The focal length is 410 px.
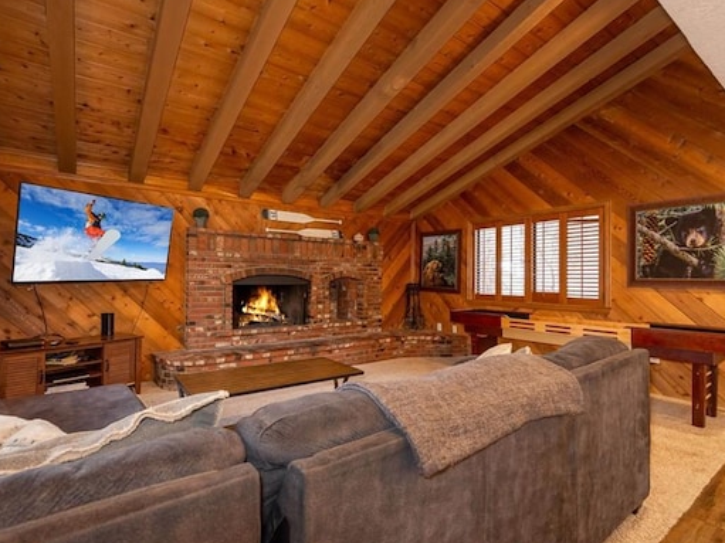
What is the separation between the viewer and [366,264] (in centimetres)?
624

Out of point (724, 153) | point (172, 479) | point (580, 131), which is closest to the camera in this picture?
point (172, 479)

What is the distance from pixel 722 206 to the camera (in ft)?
13.8

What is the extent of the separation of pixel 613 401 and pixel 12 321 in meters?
4.83

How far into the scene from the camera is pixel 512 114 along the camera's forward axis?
15.1ft

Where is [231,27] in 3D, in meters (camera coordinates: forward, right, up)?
(2.97, -0.98, 1.81)

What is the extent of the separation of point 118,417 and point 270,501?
1.57 meters

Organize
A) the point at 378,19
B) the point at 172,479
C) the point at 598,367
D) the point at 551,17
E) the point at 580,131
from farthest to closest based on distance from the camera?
the point at 580,131 → the point at 551,17 → the point at 378,19 → the point at 598,367 → the point at 172,479

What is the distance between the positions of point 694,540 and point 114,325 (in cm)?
470

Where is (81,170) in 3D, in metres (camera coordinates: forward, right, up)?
(4.03, -2.95, 1.05)

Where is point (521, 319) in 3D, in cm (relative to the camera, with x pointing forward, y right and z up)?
(490, 181, -56)

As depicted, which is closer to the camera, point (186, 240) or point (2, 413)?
point (2, 413)

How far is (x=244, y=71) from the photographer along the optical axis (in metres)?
3.12

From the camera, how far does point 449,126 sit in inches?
180

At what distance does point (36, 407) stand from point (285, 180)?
148 inches

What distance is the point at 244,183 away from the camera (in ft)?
16.1

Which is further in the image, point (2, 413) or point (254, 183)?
point (254, 183)

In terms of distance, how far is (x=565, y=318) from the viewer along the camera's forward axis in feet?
16.5

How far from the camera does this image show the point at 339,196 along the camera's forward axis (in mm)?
5613

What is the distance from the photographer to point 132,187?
14.2ft

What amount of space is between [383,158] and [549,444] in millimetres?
3787

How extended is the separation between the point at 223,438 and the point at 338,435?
12.0 inches

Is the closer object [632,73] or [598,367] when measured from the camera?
[598,367]
